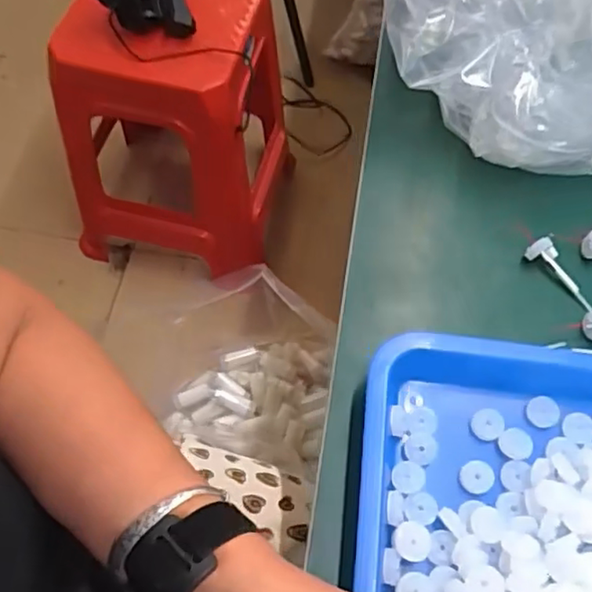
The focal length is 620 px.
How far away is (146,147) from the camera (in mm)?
1430

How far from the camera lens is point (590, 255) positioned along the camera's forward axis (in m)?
0.48

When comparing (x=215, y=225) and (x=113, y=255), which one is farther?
(x=113, y=255)

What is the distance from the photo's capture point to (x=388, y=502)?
378mm

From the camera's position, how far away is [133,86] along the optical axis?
95.8cm

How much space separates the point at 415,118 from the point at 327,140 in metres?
1.07

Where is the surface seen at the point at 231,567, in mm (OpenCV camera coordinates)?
(-28, 116, 256)

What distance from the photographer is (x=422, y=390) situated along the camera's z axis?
0.42 meters

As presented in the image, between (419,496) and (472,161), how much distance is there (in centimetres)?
28.4

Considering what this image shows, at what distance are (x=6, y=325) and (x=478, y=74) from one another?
377 mm

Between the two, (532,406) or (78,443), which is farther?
(532,406)

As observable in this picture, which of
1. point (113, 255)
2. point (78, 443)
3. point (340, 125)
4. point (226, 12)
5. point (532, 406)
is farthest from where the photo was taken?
point (340, 125)

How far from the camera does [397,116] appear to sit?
1.750 feet

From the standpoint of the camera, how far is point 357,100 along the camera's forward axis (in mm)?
1584

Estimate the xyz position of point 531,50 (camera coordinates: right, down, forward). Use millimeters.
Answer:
(180, -187, 493)

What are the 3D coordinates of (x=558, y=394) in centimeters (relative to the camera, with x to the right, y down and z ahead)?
(18.1, 6.8, 42.6)

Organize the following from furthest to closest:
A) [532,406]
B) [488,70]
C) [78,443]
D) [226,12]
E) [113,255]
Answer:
[113,255] > [226,12] > [488,70] > [532,406] > [78,443]

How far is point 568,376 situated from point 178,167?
118.8cm

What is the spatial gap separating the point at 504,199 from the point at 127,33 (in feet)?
2.29

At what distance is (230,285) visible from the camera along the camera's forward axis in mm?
641

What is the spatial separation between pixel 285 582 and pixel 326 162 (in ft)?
4.58

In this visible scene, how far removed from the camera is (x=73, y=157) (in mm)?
1112
